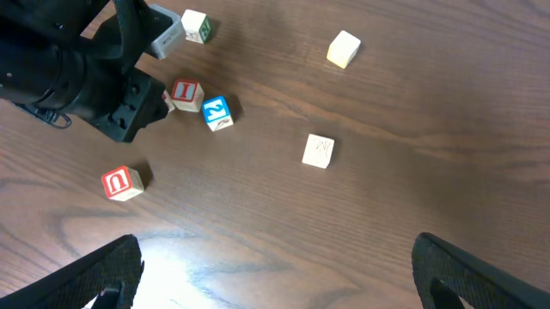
The true width of the pale block at (318,154) is 0.03 m.
The segment joining the pale block at (318,154) and the red-printed block at (123,184) has a length of 0.23 m.
